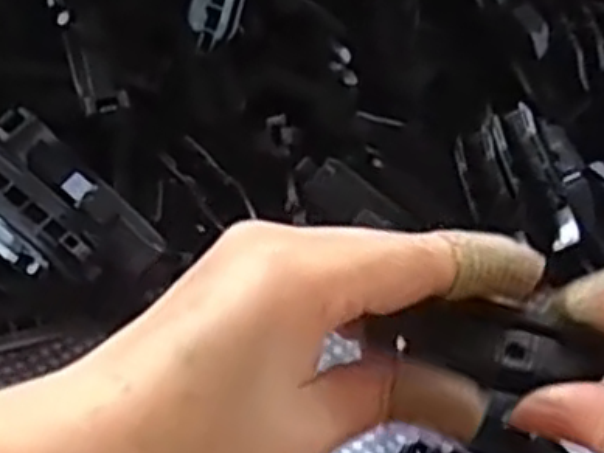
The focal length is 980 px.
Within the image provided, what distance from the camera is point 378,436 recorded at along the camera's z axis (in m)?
0.317

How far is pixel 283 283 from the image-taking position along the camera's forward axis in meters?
0.237

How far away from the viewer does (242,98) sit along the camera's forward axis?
35.2 centimetres

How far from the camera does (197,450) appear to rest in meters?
0.234

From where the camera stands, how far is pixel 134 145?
1.146 feet

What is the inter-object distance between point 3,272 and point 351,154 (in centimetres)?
12.8

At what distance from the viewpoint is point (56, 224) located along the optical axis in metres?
0.325

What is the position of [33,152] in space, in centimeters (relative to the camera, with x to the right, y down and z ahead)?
(-9.2, -2.5, 33.2)

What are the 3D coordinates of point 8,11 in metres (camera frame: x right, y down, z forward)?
(-0.104, -0.076, 0.345)

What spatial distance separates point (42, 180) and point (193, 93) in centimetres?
6.2

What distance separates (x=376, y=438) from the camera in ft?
1.040

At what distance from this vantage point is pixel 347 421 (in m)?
0.252

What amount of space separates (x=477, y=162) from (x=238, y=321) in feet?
0.458

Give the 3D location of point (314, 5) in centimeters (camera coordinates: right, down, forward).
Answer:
(0.4, -7.7, 34.5)

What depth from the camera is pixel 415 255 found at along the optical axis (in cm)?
24.8
